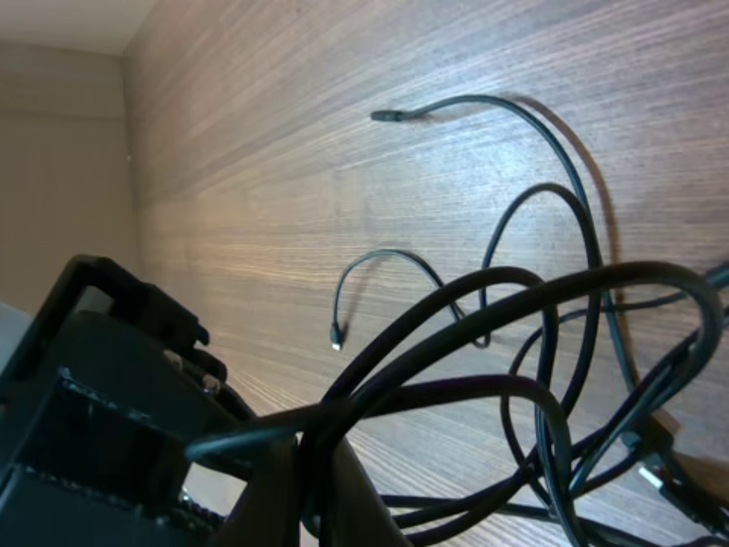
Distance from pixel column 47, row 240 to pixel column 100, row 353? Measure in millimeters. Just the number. 829
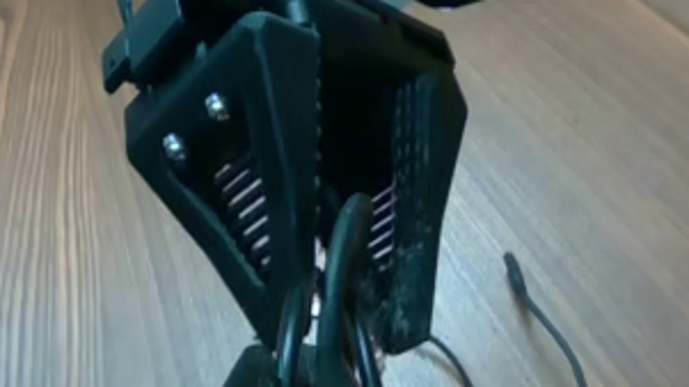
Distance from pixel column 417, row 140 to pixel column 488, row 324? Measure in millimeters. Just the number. 257
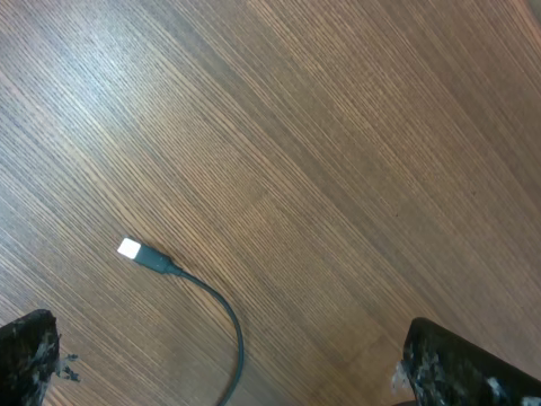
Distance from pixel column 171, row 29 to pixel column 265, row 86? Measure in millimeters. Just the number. 82
